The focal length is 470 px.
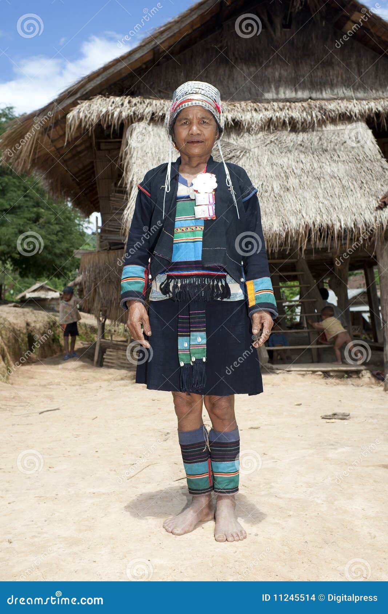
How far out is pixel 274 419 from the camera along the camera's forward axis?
4516 millimetres

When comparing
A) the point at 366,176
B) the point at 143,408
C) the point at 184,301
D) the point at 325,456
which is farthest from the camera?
the point at 366,176

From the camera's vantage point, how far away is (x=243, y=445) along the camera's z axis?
11.7ft

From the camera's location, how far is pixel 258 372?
2139 mm

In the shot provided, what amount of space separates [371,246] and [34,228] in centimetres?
1254

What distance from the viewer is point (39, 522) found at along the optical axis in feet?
7.44

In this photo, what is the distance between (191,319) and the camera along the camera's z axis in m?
2.11

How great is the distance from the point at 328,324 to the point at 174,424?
412cm

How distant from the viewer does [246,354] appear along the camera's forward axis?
83.8 inches

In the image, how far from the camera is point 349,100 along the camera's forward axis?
23.7ft

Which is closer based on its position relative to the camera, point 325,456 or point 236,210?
point 236,210

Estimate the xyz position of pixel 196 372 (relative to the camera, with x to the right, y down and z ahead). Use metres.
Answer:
(0.01, 0.29, 2.07)

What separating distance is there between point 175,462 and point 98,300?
5.85m

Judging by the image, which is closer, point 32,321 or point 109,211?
point 109,211

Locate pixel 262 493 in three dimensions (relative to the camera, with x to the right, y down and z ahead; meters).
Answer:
(0.38, 1.02, 2.61)

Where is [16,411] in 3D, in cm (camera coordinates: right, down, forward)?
(-194, 114, 519)

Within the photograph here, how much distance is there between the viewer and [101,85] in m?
6.87

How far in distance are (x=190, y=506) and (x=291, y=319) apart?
14.2 metres

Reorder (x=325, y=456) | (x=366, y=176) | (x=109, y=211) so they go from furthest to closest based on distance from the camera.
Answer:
(x=109, y=211) > (x=366, y=176) > (x=325, y=456)

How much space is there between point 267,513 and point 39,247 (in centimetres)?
1599

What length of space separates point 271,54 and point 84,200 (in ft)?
15.1

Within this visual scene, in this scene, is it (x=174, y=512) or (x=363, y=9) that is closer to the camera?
(x=174, y=512)

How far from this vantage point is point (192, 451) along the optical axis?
85.7 inches
